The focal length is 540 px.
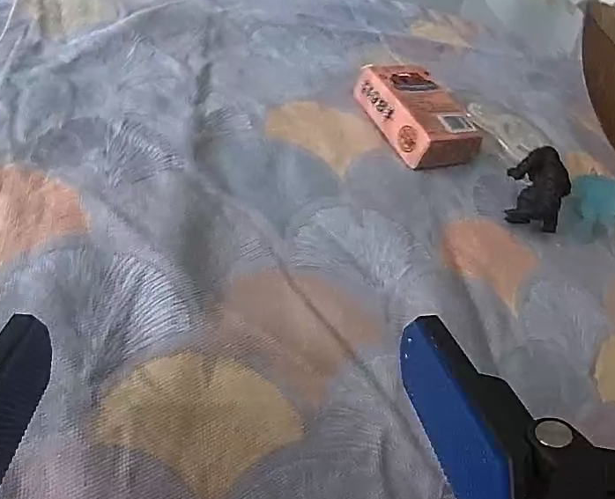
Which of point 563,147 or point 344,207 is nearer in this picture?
point 344,207

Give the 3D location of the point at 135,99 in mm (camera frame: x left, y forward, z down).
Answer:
(70, 207, -61)

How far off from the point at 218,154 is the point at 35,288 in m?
0.09

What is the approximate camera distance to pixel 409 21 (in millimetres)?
357

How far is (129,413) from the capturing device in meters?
0.13

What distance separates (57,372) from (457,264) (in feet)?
0.51

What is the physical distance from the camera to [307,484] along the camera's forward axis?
0.14 metres

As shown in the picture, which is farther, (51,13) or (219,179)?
(51,13)

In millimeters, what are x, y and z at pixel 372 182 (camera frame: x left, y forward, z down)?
(-28, 227, -28)

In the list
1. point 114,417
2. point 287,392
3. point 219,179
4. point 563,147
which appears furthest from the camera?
point 563,147

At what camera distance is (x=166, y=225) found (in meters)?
0.17

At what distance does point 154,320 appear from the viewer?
0.15 meters

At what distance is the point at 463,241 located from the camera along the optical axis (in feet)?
0.74

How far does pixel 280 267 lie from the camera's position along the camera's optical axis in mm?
182

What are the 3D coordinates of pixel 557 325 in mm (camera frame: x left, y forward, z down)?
(-108, 215, 35)

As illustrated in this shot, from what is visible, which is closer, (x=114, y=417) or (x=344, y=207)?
(x=114, y=417)

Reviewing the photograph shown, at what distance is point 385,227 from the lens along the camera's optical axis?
213mm

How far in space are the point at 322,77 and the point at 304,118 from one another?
40mm

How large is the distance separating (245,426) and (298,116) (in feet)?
0.47

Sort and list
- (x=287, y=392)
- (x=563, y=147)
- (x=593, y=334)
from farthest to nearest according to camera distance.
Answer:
1. (x=563, y=147)
2. (x=593, y=334)
3. (x=287, y=392)

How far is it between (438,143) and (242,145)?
89 mm

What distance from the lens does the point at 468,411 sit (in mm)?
89

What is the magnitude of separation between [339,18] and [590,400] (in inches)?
10.26
